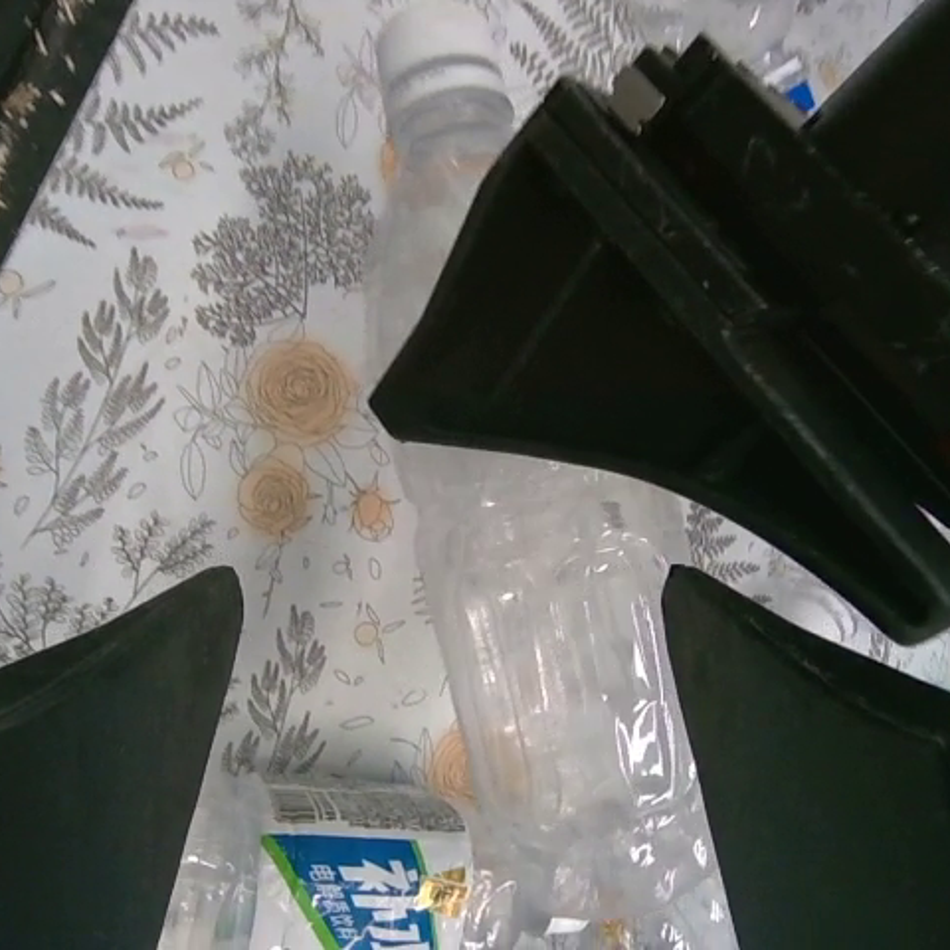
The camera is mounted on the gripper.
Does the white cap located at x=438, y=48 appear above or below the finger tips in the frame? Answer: Above.
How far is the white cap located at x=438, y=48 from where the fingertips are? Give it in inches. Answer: 5.2 in.
